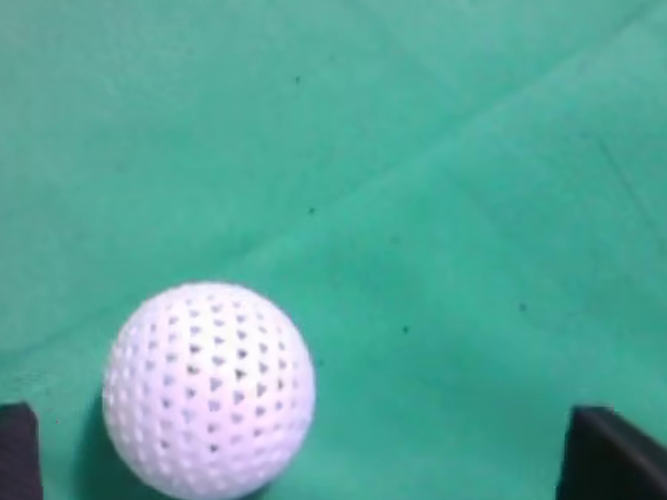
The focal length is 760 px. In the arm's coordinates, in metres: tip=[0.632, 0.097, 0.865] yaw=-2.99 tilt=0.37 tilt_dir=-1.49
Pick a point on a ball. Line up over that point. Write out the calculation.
Ball: pixel (210, 392)
Where the gripper would land: (296, 404)
Error right in the image ≈ -0.016 m
Error up in the image ≈ 0.010 m
Image right, in the arm's axes = (cos(yaw), sin(yaw)) = (cos(-2.99), sin(-2.99)) = (-0.989, -0.151)
Image up, in the arm's axes = (-sin(yaw), cos(yaw)) = (0.151, -0.989)
Move = error right × image right + error up × image up = -0.016 × (-0.989, -0.151) + 0.010 × (0.151, -0.989) = (0.017, -0.007) m
New position = tip + move = (0.632, 0.097) + (0.017, -0.007) = (0.649, 0.090) m
Length of the move = √(0.017² + (-0.007)²) = 0.018 m
Already lined up (within 0.02 m)? 0.018 < 0.02, so yes
